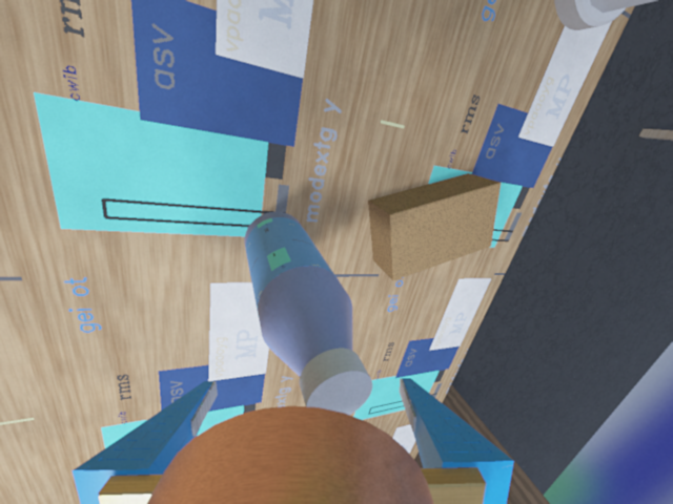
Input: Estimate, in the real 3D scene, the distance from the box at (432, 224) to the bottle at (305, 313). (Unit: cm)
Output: 16.7
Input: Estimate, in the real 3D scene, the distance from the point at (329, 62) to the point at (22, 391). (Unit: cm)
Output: 36.8
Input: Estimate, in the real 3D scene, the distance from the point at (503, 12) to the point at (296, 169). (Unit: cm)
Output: 22.0
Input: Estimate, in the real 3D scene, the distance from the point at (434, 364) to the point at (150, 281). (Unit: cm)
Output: 40.1
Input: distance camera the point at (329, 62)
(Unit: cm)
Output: 21.2
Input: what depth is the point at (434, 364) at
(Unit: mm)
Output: 444
